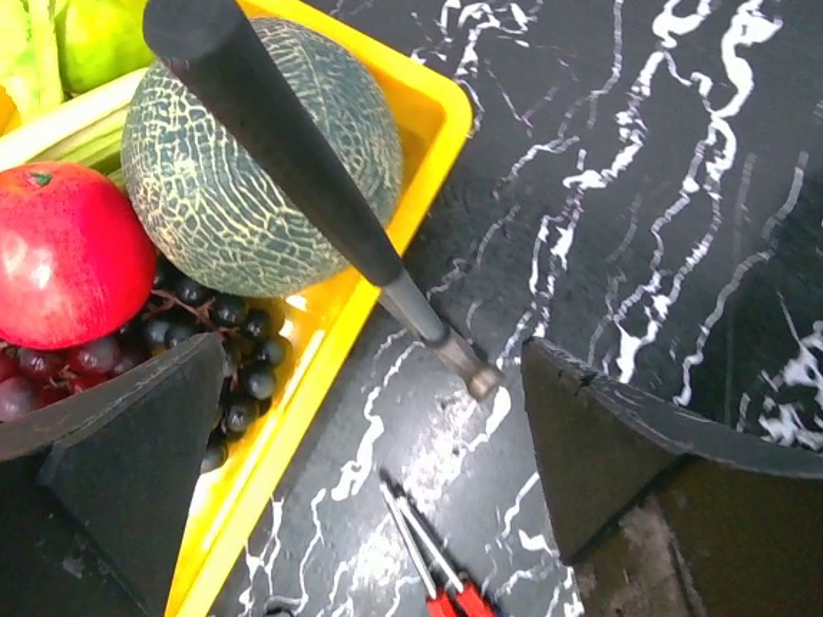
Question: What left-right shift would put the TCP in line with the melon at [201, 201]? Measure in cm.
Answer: 6.0 centimeters left

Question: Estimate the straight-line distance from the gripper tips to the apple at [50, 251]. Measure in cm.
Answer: 14.1 centimeters

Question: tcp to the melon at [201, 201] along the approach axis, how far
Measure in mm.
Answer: 67 millimeters

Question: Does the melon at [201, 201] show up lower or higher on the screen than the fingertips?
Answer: higher

